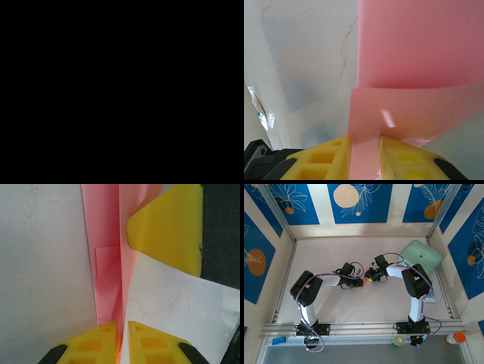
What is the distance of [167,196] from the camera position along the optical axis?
5.3 cm

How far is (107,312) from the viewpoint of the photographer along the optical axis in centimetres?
9.9

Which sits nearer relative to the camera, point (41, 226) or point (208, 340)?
point (41, 226)

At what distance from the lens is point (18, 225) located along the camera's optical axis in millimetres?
64

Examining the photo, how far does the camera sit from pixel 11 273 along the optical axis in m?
0.065

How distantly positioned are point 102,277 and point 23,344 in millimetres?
53

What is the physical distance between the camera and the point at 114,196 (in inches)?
3.48

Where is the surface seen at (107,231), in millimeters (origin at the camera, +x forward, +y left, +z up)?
(90, 8, 26)

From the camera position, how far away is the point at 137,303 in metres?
0.120

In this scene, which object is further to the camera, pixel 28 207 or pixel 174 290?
pixel 174 290

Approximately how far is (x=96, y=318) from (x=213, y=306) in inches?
8.62

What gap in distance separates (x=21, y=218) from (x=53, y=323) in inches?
2.12

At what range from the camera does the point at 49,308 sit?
0.253 feet

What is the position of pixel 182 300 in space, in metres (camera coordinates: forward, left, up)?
(0.168, -0.071, -0.030)

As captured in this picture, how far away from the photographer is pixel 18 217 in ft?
0.210

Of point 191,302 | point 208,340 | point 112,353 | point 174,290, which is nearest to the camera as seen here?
point 112,353

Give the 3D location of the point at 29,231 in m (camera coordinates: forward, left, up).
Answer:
(0.067, 0.042, 0.019)

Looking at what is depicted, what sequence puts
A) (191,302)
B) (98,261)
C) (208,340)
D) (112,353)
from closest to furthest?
(112,353) < (98,261) < (191,302) < (208,340)

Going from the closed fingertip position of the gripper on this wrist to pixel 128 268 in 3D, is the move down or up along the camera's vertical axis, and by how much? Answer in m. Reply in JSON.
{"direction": "up", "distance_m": 0.039}

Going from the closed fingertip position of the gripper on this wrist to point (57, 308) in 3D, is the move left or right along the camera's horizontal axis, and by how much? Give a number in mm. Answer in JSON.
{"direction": "left", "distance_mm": 35}

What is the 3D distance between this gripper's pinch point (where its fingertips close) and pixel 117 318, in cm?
1.2

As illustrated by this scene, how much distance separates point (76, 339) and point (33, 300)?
0.029m

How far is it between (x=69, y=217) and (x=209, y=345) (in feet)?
0.968

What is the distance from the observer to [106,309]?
9.8 centimetres

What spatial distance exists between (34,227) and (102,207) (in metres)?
0.039

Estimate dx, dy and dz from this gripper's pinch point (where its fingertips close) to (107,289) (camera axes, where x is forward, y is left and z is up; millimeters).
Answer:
(3, 10, 24)
